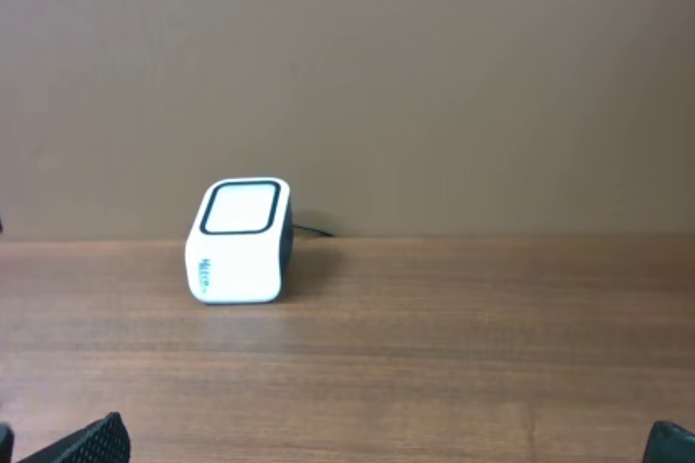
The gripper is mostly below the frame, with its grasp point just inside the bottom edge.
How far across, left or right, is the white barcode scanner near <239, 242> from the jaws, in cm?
About 13.9 cm to the left, I think.

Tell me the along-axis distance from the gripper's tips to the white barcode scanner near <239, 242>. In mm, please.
About 380 mm.

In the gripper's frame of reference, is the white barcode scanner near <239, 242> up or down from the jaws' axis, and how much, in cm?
Shift 12.6 cm down.

